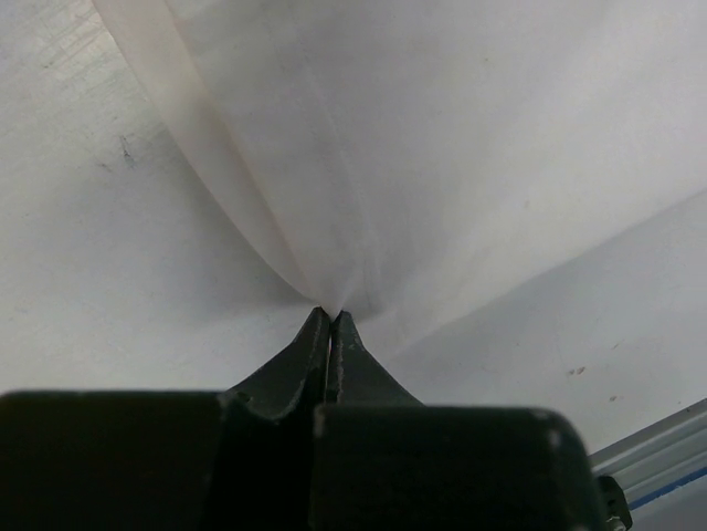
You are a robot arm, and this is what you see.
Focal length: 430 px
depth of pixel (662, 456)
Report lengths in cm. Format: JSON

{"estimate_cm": 27.3}

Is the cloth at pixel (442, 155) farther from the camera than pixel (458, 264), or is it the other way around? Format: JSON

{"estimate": "pixel (458, 264)"}

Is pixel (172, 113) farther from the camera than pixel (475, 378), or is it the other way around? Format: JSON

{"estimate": "pixel (475, 378)"}

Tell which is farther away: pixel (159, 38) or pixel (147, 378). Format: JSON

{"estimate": "pixel (147, 378)"}

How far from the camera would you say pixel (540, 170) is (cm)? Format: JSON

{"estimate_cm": 14.7}

